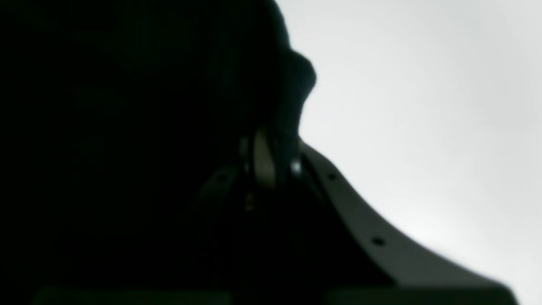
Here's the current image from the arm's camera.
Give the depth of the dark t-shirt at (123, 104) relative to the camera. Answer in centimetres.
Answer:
It's about 13.6 cm away.
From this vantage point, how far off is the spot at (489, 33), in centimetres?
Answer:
Roughly 13.3 cm.
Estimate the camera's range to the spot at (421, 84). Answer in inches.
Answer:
Estimated at 5.3 in.
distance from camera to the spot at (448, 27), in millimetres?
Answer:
Roughly 137 mm from the viewpoint.
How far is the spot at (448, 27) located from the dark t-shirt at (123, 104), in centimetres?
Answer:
That's roughly 18.5 cm.
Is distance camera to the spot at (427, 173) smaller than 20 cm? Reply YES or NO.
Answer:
YES
